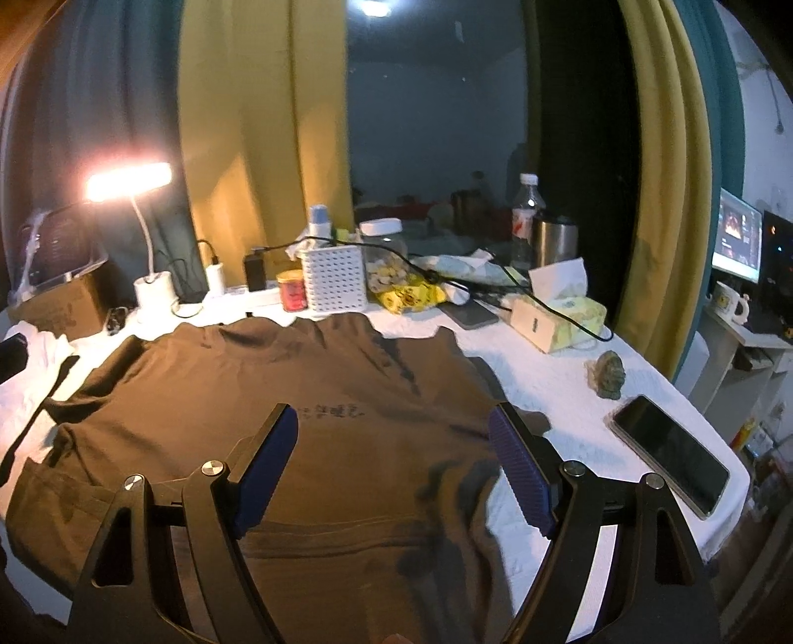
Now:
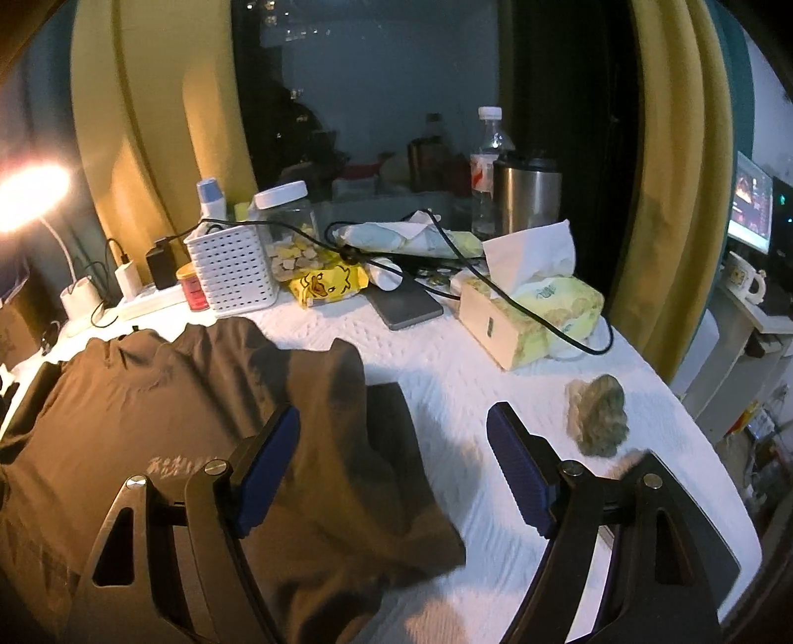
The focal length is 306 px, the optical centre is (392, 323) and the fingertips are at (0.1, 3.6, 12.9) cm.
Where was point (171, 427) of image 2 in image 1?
[302, 391]
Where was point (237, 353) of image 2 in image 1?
[356, 338]
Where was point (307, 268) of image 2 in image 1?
[397, 284]
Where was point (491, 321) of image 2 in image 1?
[535, 320]
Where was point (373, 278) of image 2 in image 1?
[449, 295]
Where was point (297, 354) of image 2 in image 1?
[402, 341]
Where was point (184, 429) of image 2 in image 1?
[317, 391]
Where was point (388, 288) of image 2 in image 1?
[458, 303]
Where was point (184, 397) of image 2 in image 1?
[313, 368]
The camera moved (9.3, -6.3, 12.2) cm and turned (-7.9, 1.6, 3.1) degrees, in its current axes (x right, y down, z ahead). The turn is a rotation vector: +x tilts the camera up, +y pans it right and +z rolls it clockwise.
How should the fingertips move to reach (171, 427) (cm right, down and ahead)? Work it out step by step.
Match in image 1: (302, 391)
Lens distortion: too large to triangulate
Depth ≈ 21.0 cm
Right of the camera ≈ -19.8 cm
Down from the camera ≈ 9.4 cm
From the fingertips = (right, down, depth) - fingertips = (-19.8, 9.4, 21.0) - (0.1, 3.6, 12.9) = (-19.9, 5.8, 8.1) cm
Between the fingers? no
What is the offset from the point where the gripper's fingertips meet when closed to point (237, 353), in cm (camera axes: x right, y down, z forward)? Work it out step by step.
Match in image 1: (356, 338)
Lens distortion: too large to triangulate
Depth ≈ 27.4 cm
Right of the camera ≈ -15.3 cm
Down from the camera ≈ 3.0 cm
From the fingertips = (right, down, depth) - fingertips = (-15.3, 3.0, 27.4) - (0.1, 3.6, 12.9) = (-15.4, -0.6, 14.5) cm
Between the fingers? no
